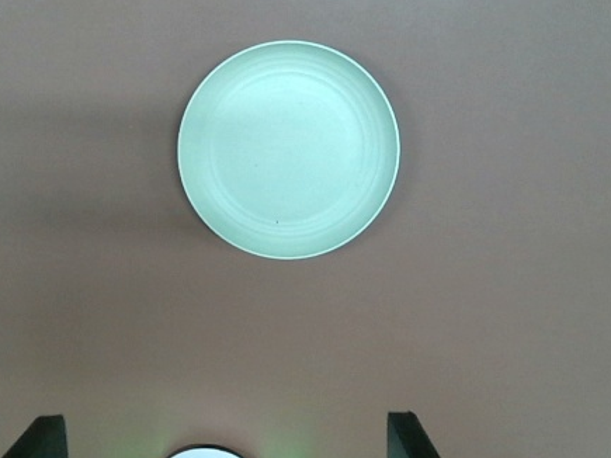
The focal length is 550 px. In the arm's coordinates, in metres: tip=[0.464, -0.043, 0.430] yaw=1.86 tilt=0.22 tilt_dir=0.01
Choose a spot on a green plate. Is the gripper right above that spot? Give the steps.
Green plate: pixel (290, 142)
Going straight down, the gripper lands at: (273, 150)
Offset right in the picture ~ 0.017 m
Offset up in the picture ~ 0.008 m
Picture right, in the arm's axes = (cos(yaw), sin(yaw)) = (cos(1.86), sin(1.86)) = (-0.285, 0.958)
Picture up, in the arm's axes = (-sin(yaw), cos(yaw)) = (-0.958, -0.285)
Move = offset right * picture right + offset up * picture up = 0.017 * (-0.285, 0.958) + 0.008 * (-0.958, -0.285) = (-0.013, 0.014) m
Goal = tip + move = (0.464, -0.043) + (-0.013, 0.014) = (0.451, -0.029) m
Length of the move = sqrt((-0.013)**2 + 0.014**2) = 0.019 m
Lined up (within 0.02 m)? 0.019 < 0.02, so yes
